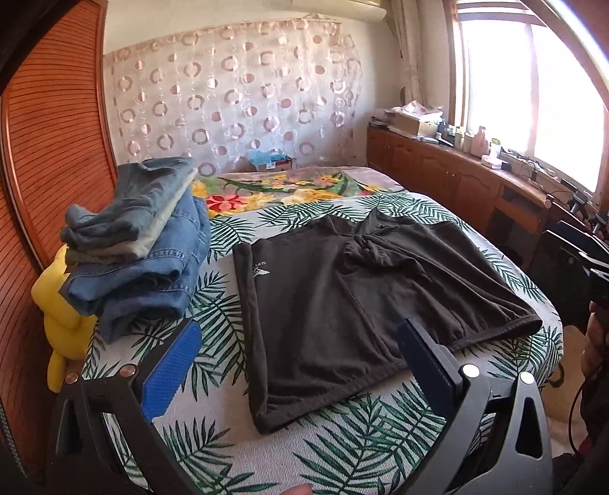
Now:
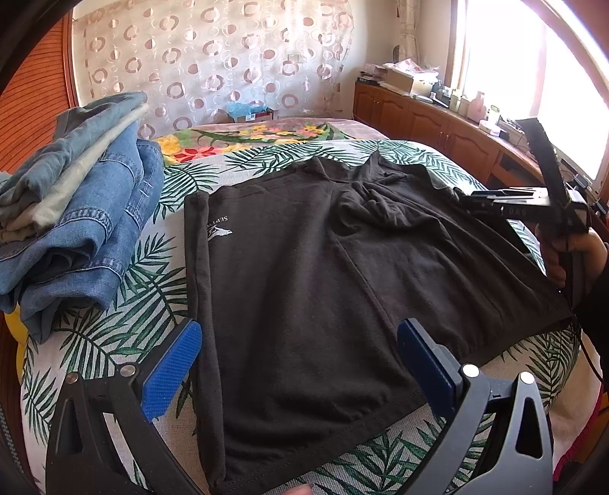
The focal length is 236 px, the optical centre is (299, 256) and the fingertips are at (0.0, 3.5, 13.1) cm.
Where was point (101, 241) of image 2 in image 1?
[181, 272]
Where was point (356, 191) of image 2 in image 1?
[356, 242]
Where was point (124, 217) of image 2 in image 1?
[191, 258]
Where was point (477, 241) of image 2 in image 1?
[447, 273]
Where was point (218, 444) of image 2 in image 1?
[263, 392]
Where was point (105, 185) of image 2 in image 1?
[181, 234]
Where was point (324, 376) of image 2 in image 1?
[329, 355]
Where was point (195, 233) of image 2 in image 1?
[245, 271]
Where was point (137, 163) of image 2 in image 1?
[197, 218]
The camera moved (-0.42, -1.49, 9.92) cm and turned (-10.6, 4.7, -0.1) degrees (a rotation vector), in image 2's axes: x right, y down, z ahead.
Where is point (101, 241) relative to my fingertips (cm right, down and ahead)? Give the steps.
Match in image 1: (181, 272)
Lens distortion: too large to triangulate
Estimated depth: about 12.9 cm
Right of the camera: about -14.7 cm
Down from the camera: about -1.1 cm
Offset = (right, down, depth) - fingertips = (-14.7, -1.1, 12.9) - (0.0, 3.5, 13.1) = (-14.7, -4.6, -0.2) cm
Between the fingers? no
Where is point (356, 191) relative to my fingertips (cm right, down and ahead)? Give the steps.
Match in image 1: (356, 242)
Lens distortion: small
Without the rotation = (356, 242) rotated by (10.6, -4.7, 0.1) degrees = (337, 198)
Disparity in x = 337 - 356 = -19 px
Pixels from centre = 337 - 299 = 38 px
Depth = (focal length * move right - pixels from centre * move ahead) / disparity = (236 * (-0.42) - 38 * 9.92) / (-19) = (-99.12 - 376.96) / (-19) = -476.08 / (-19) = 25.1 cm
Right of the camera: about 6.4 cm
Down from the camera: about -7.3 cm
Offset = (right, down, depth) - fingertips = (6.4, -7.3, 25.1) - (0.0, 3.5, 13.1) = (6.4, -10.8, 12.0) cm
Between the fingers? no
